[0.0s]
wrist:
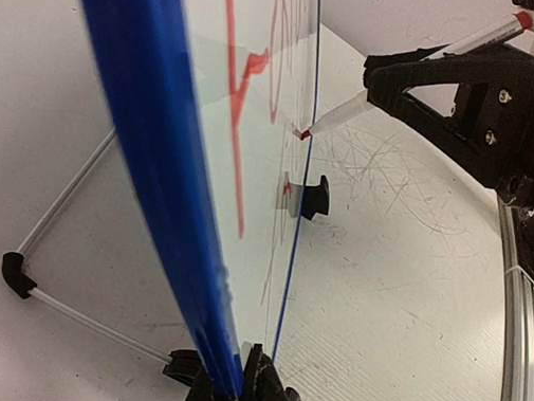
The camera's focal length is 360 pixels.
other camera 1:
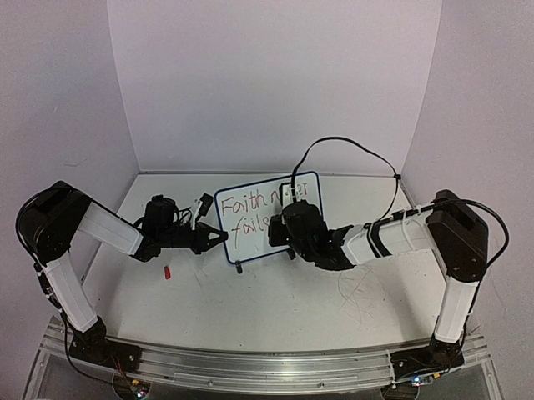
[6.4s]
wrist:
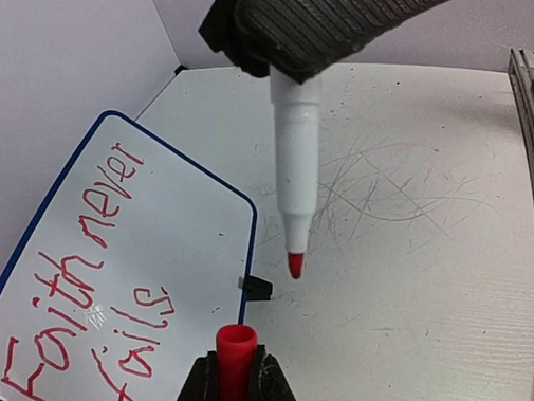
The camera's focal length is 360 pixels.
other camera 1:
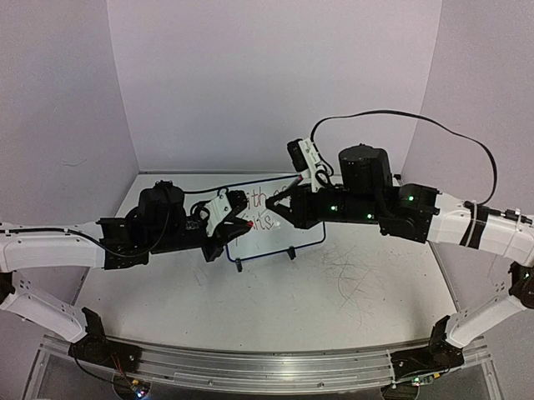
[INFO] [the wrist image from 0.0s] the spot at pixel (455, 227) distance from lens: 16.6 in
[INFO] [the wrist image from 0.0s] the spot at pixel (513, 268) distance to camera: 17.5 in
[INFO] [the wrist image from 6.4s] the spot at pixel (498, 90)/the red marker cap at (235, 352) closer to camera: the red marker cap at (235, 352)
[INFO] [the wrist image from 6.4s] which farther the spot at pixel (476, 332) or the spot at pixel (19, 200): the spot at pixel (19, 200)
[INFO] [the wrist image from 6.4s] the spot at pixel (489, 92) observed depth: 19.7 in
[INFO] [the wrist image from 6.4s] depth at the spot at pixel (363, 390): 11.2 in
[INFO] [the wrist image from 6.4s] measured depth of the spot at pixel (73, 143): 23.8 in
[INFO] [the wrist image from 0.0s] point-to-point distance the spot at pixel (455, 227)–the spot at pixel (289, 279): 11.3 in
